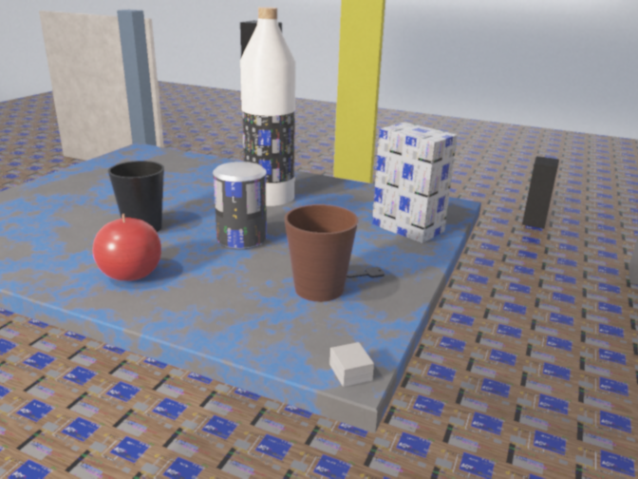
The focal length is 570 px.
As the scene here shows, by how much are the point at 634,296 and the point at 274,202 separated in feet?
6.559

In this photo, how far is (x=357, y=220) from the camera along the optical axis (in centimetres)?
68.0

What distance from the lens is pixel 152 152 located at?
122.2cm

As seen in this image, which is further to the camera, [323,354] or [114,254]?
[114,254]

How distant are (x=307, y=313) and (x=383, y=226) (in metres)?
0.274

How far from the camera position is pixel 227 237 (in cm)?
80.8

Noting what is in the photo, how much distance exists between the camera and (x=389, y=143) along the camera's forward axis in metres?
0.839

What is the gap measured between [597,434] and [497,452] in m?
0.323

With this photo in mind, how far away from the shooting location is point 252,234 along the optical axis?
0.808m

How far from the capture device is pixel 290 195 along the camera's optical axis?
38.72 inches

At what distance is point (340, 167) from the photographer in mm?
2898

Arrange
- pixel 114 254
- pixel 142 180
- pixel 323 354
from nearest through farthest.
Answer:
pixel 323 354
pixel 114 254
pixel 142 180

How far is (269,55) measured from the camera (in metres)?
0.870

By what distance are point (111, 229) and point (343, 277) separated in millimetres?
289

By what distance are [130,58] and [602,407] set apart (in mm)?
2243

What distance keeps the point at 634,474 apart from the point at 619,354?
578mm

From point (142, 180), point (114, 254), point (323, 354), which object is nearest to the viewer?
point (323, 354)

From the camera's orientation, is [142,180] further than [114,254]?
Yes

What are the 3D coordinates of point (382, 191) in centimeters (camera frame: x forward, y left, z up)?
(87.6, -9.7, 7.4)

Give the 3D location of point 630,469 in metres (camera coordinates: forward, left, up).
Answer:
(1.537, -0.845, -0.624)

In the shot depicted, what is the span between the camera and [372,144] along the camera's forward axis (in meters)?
2.784

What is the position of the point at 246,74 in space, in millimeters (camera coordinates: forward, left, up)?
(890, 114, 258)

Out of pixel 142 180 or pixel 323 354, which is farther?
pixel 142 180
